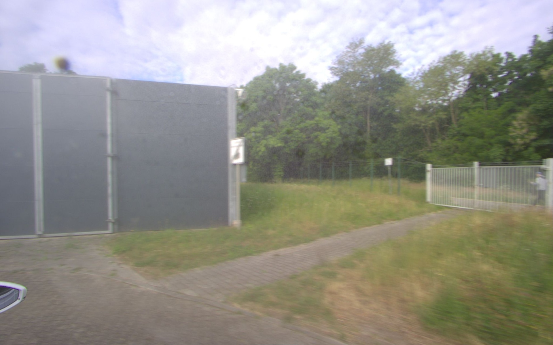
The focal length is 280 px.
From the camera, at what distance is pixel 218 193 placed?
7.66 metres

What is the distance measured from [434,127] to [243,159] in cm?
3199

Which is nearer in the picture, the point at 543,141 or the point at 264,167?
the point at 543,141

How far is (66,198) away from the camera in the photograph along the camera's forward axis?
6743mm

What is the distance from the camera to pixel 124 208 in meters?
7.14

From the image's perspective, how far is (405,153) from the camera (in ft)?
103

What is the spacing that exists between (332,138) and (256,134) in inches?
310

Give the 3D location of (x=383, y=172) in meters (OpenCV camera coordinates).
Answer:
(16.30, -0.83, 43.10)

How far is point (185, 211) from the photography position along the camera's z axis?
7.48 m

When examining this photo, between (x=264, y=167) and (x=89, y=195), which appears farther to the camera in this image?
(x=264, y=167)

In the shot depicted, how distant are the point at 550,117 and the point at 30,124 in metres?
25.6

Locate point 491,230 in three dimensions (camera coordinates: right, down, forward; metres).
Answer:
(4.15, 0.98, 5.48)

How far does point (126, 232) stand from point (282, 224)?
3982 mm

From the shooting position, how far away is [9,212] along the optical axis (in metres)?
6.49

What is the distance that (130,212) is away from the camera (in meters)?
7.18

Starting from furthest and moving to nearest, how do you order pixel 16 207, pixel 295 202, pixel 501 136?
1. pixel 501 136
2. pixel 295 202
3. pixel 16 207

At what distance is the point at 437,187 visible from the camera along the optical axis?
1370cm

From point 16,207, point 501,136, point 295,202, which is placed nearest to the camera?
point 16,207

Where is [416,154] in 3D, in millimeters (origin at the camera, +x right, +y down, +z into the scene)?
(15356, -2486, 31169)

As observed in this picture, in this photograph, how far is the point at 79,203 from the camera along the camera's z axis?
6.79 m

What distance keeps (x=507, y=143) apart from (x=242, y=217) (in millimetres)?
22851

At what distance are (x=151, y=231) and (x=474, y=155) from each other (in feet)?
86.6

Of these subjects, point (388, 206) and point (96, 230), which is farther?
point (388, 206)
